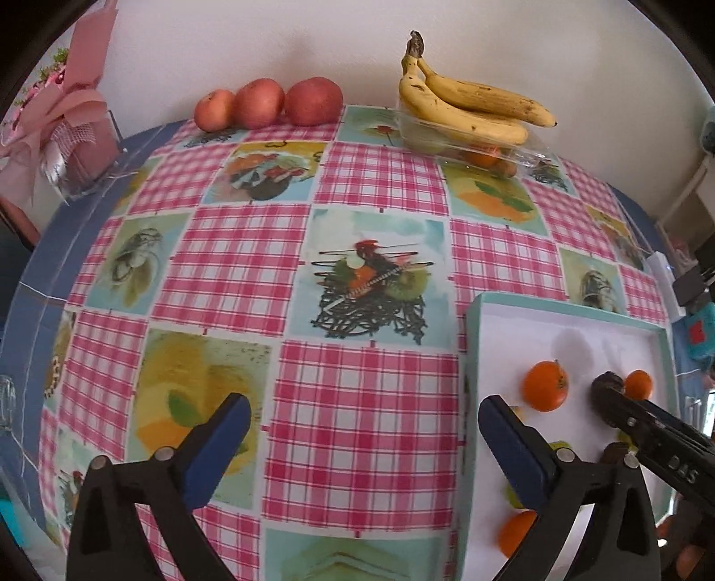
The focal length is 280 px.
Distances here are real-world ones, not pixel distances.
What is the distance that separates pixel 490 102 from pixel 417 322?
27.6 cm

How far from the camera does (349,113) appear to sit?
0.32 meters

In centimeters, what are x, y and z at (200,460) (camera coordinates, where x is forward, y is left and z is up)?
(6.4, 4.8, -4.4)

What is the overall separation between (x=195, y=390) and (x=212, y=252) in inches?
4.60

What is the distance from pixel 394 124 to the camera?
0.31 m

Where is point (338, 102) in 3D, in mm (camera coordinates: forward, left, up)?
(280, 31, 278)

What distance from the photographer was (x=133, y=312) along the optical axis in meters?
0.18

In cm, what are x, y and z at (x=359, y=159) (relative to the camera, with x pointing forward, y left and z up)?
(26.2, 0.3, 16.7)

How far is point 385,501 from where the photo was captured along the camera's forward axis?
0.464ft

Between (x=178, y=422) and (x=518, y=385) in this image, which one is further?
(x=518, y=385)

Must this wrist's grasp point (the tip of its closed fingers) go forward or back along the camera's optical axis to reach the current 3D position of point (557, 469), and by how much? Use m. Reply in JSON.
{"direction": "back", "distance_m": 0.076}

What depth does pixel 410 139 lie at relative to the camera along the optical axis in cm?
24.9

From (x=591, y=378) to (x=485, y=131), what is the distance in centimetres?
26.6

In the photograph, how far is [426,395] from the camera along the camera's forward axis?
17.2cm

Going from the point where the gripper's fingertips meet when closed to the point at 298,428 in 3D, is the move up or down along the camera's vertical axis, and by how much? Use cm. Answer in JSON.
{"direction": "down", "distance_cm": 3.7}

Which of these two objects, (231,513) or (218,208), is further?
(218,208)

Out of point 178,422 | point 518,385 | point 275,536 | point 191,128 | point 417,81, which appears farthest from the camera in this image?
point 191,128

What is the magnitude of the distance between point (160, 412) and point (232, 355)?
0.07m

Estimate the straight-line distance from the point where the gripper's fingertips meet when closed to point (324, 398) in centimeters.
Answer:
4.8

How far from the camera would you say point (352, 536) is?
0.427ft

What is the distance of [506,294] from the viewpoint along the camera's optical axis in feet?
0.57

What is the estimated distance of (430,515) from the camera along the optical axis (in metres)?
0.14

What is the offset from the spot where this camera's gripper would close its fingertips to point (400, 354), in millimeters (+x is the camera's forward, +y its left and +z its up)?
(52, -26, 8)

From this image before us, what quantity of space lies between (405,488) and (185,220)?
29.6 centimetres

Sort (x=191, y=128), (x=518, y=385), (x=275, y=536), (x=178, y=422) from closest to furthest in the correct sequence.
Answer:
(x=275, y=536) → (x=178, y=422) → (x=518, y=385) → (x=191, y=128)

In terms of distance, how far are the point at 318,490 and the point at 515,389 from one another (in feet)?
0.49

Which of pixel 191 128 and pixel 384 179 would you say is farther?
pixel 191 128
